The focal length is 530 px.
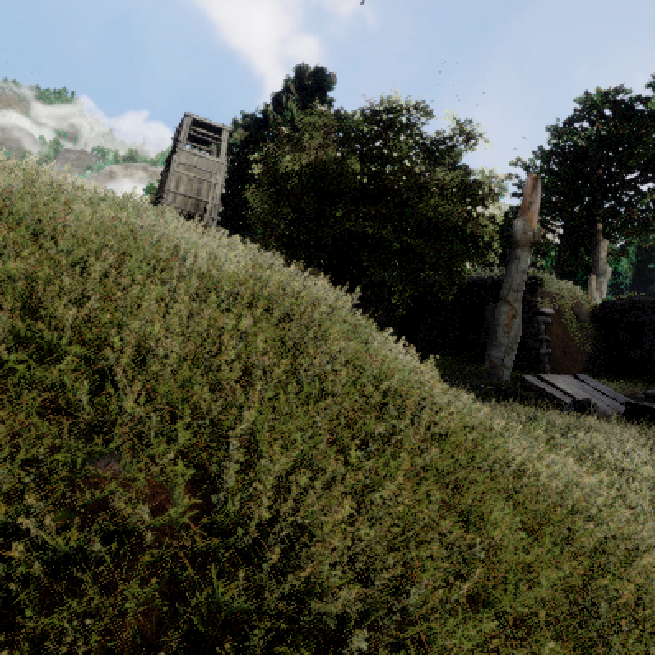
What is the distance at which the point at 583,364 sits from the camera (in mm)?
15405

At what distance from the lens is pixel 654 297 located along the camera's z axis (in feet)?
51.0

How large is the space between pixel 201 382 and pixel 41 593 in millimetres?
710

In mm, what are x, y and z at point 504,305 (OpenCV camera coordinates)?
(3690, -530, 11956)

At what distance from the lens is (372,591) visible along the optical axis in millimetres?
1419

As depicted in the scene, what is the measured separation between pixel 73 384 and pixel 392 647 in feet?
3.65

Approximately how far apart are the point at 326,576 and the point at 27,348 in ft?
3.66

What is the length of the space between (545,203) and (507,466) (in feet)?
88.0

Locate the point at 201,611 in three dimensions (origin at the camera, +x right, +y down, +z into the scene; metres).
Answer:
(-0.32, 0.69, 1.31)

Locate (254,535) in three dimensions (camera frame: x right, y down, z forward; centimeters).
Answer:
(-19, 51, 133)

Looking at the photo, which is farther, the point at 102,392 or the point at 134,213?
the point at 134,213

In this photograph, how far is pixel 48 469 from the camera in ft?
4.42

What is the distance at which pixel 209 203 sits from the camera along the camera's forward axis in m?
31.3

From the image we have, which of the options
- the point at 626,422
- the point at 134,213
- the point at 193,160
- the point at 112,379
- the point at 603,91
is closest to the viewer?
the point at 112,379

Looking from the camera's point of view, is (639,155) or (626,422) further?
(639,155)

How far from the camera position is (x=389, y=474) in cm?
172

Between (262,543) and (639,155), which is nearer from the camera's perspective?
(262,543)

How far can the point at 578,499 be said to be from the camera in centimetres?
234

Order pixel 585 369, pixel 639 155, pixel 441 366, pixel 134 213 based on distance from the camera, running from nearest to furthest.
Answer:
1. pixel 134 213
2. pixel 441 366
3. pixel 585 369
4. pixel 639 155

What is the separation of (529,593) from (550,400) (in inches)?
358

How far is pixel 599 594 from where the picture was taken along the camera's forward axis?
193 cm

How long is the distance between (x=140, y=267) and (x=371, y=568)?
152 cm

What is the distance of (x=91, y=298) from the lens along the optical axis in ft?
5.95
